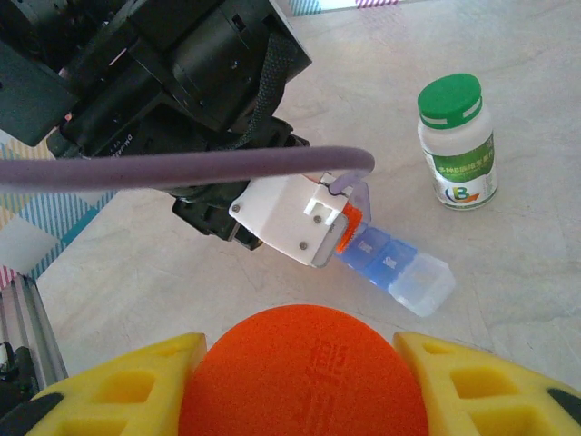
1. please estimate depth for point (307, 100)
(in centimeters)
Roughly 52.7 centimeters.
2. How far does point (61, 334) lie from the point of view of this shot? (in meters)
Its depth is about 0.484 meters.
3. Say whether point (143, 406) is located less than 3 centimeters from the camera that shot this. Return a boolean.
false
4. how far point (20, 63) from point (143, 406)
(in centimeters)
Straight line: 14.9 centimeters.
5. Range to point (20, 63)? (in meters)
0.142 meters from the camera.
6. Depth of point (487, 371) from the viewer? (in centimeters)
Somewhere near 7.0 centimeters.
